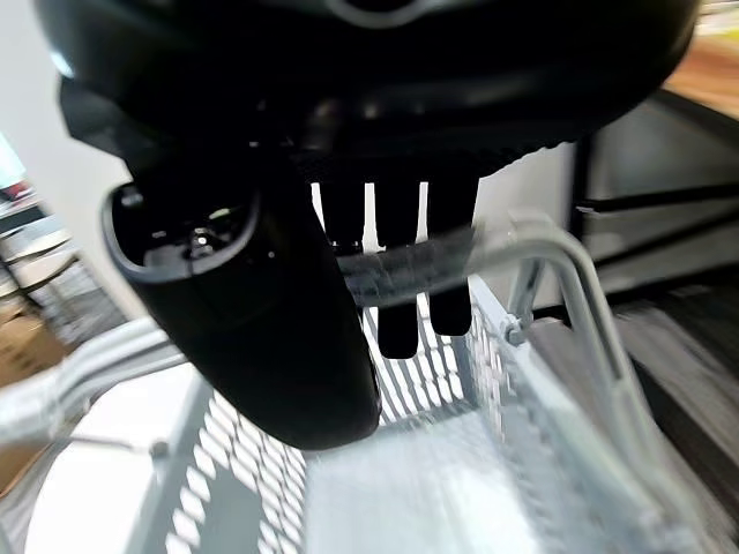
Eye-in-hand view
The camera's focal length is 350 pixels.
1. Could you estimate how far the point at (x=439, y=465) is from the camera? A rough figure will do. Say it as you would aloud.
thirty-six centimetres
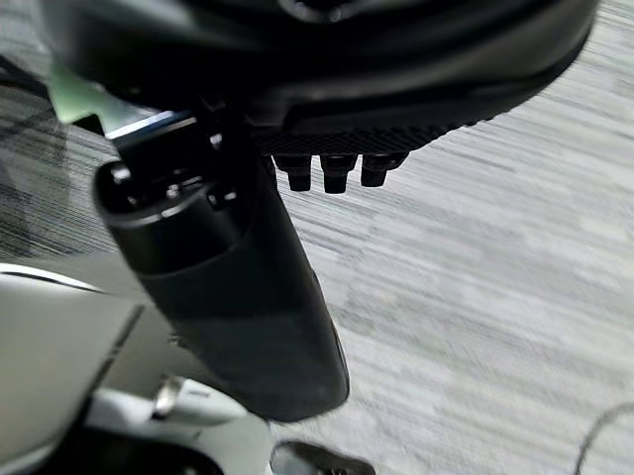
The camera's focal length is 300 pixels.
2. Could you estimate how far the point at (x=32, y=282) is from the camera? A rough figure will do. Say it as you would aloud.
fifteen centimetres
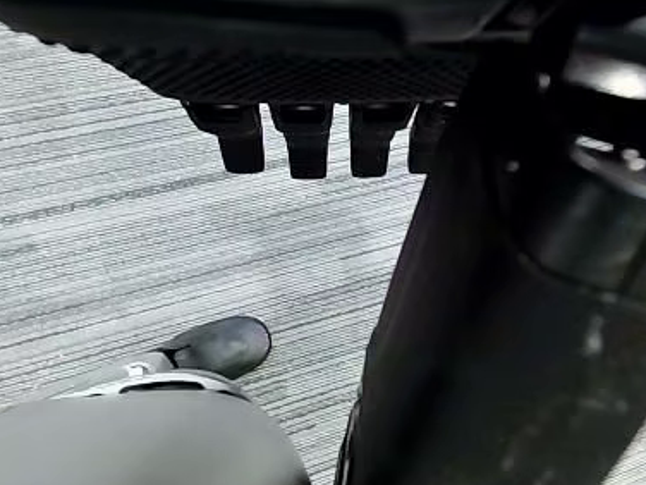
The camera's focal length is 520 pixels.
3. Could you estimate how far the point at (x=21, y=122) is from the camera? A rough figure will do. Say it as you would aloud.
sixty-one centimetres
